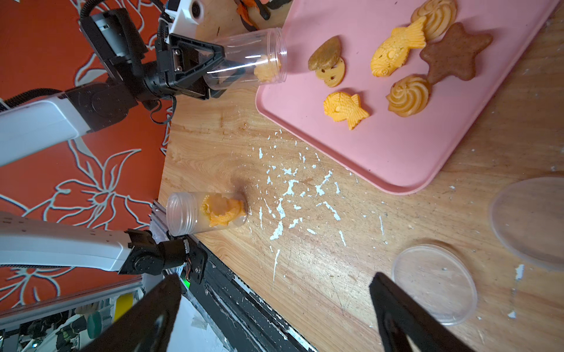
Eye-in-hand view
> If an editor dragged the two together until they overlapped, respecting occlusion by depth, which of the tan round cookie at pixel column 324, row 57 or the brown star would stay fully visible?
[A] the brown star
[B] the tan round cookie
[A]
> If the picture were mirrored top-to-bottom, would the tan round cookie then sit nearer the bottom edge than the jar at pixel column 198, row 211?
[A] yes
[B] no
[A]
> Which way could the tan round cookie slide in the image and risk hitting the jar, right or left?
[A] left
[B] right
[A]
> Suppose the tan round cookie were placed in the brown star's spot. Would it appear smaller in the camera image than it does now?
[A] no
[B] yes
[A]
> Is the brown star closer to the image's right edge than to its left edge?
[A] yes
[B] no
[A]
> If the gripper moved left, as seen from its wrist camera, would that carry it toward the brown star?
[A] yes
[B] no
[B]
